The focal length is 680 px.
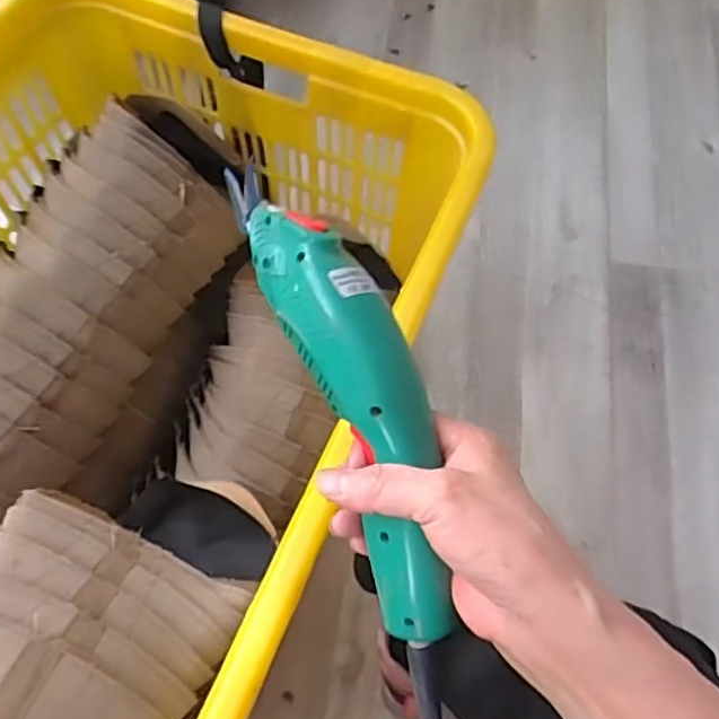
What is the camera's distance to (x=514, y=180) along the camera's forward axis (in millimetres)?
1128

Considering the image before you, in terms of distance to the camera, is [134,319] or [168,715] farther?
[134,319]

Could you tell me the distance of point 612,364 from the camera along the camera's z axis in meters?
0.970

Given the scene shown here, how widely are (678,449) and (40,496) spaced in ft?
2.541

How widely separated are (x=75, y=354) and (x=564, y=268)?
2.381ft

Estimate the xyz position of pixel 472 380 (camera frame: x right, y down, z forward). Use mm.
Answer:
(157, 30, 942)

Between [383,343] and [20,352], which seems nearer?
[383,343]

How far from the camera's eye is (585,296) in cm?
101.8

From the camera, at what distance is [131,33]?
716 mm

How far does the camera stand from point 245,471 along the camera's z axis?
2.206 feet

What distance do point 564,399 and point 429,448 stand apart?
66.5 centimetres

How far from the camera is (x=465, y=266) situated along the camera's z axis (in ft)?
3.427

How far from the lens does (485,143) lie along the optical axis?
0.610m

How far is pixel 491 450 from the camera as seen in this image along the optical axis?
1.006 ft

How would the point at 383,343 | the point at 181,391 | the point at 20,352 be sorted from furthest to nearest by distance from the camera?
the point at 181,391 → the point at 20,352 → the point at 383,343

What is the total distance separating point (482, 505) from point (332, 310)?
0.350ft

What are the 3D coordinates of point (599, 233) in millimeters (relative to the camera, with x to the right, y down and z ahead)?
(382, -201, 1079)

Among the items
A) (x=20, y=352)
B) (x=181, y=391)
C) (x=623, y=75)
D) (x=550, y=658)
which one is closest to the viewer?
(x=550, y=658)

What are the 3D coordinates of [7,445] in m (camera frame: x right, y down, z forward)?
(-0.307, 0.075, 0.590)

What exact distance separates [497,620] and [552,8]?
142.0cm

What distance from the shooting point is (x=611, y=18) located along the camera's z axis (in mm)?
1349

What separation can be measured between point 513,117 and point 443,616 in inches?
43.13

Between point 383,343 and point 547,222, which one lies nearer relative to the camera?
point 383,343
